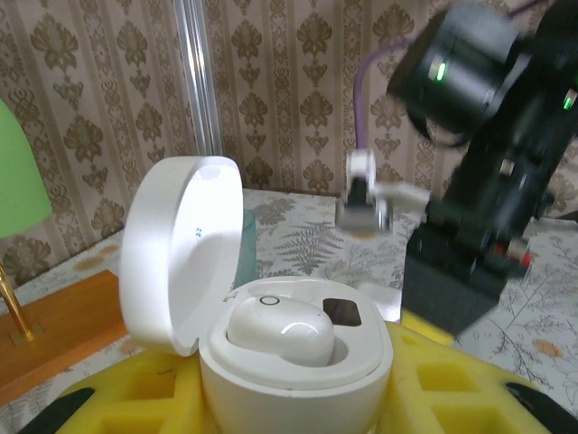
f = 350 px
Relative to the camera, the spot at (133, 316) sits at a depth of 56 mm.
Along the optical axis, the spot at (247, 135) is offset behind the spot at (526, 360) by 466 mm.
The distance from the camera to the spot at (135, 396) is 64 mm.
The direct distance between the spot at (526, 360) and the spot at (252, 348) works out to 345 mm.
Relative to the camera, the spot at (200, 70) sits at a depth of 738 mm.
